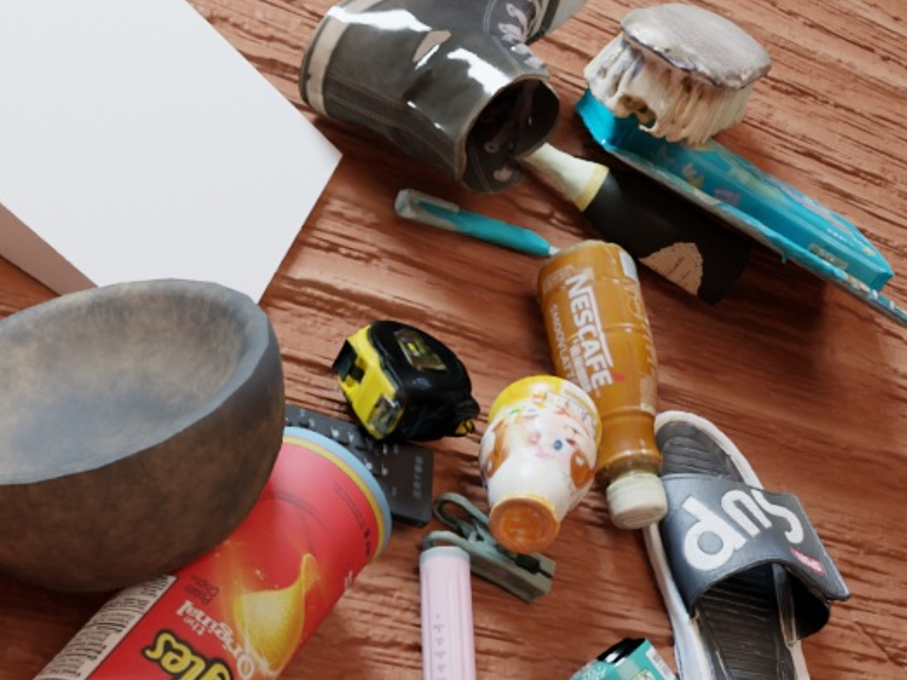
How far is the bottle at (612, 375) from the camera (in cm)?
91.1
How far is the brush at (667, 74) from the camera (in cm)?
100.2
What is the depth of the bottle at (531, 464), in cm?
83.7
